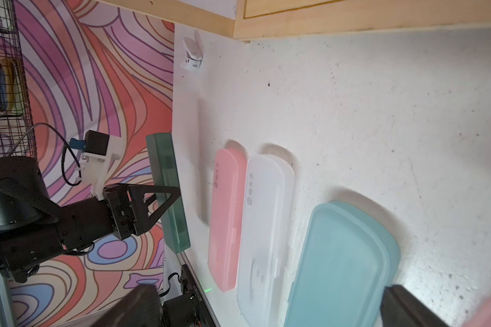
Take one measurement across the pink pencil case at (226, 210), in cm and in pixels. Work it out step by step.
True span ≈ 22.0 cm
Opposite edges: (220, 290), (231, 148)
Span in the image = sqrt((231 - 220)^2 + (290 - 148)^2) = 142 px
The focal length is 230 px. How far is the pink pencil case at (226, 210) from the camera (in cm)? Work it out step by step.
Distance from the camera = focal length * true span / span in the image = 230 * 22.0 / 142 = 35.6 cm
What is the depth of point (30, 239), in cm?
29.2
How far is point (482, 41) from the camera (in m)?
0.124
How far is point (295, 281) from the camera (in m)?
0.240
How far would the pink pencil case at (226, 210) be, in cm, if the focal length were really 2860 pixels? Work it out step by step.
Distance from the camera = focal length * true span / span in the image = 2860 * 22.0 / 142 = 443.1 cm
